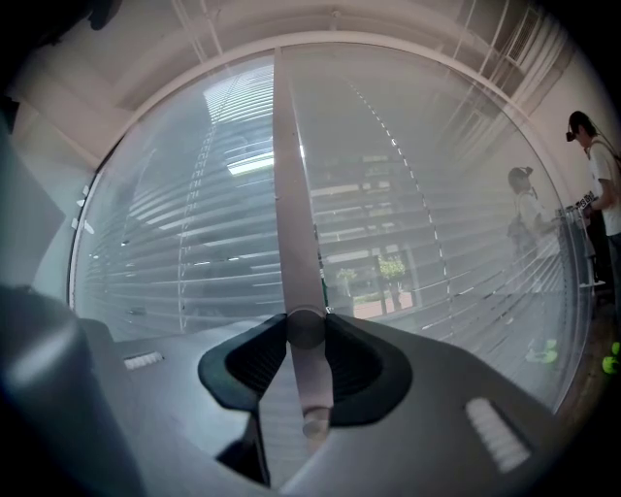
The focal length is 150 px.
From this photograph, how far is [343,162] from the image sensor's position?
180 mm

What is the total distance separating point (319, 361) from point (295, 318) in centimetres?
4.1

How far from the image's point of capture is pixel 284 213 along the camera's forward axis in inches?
4.60

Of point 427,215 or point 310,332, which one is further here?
point 427,215

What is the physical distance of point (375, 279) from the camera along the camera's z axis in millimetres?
146

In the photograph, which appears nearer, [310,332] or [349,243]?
[310,332]

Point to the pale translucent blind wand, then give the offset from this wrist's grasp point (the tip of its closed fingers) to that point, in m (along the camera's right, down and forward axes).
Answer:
(293,195), offset (-0.005, -0.094, 0.012)

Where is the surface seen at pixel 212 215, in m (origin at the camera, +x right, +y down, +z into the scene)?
(-0.131, -0.040, 0.177)

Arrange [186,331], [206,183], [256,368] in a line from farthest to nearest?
[206,183], [186,331], [256,368]

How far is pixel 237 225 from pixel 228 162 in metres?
0.117

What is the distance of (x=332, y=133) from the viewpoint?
0.195 m

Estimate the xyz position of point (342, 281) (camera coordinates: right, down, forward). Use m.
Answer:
(0.036, 0.039, 0.148)

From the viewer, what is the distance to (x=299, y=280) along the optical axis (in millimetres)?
107

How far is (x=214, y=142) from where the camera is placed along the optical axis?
217mm

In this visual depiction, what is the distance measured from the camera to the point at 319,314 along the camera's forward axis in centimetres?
9.9

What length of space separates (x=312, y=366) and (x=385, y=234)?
0.149 m

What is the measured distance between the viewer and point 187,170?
20.6 centimetres

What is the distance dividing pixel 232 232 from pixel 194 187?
4.72 inches
